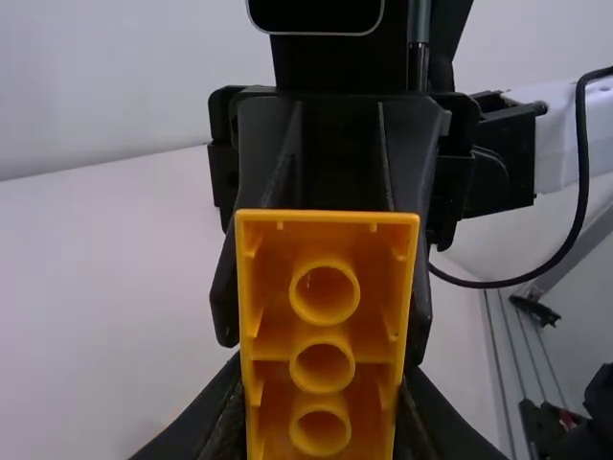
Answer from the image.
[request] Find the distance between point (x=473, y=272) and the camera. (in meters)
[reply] 0.933 m
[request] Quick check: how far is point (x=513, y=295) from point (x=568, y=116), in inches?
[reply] 30.6 in
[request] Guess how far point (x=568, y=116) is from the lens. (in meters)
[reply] 0.203 m
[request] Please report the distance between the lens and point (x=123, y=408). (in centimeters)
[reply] 29.2 cm
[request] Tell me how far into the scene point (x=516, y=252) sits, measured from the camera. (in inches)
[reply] 34.6 in
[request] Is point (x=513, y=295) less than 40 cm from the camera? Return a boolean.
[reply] False
